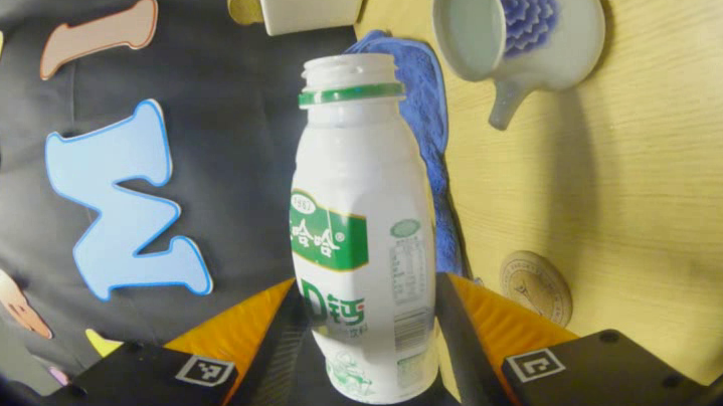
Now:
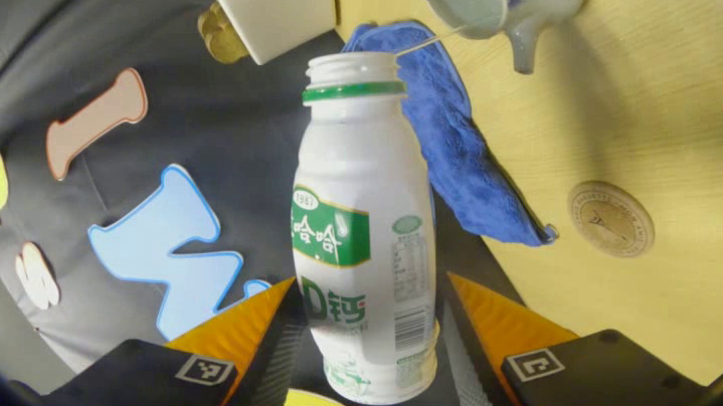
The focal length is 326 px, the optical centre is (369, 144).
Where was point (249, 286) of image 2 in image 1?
[176, 242]
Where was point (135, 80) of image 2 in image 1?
[151, 10]
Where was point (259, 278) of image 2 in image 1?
[189, 237]
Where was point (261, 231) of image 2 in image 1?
[207, 190]
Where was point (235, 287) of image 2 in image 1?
[163, 238]
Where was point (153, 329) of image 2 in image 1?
[69, 254]
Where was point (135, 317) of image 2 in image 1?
[57, 236]
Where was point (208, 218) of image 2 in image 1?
[163, 162]
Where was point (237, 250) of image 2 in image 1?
[178, 202]
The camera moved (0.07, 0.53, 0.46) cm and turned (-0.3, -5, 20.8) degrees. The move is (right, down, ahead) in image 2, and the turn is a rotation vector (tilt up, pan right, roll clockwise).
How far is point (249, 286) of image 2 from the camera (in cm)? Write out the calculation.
In image 1: (176, 242)
Lens distortion: too large to triangulate
Depth by eye ≈ 52.7 cm
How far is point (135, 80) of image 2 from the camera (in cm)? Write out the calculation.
In image 1: (151, 10)
Lens distortion: too large to triangulate
Depth by eye ≈ 42.8 cm
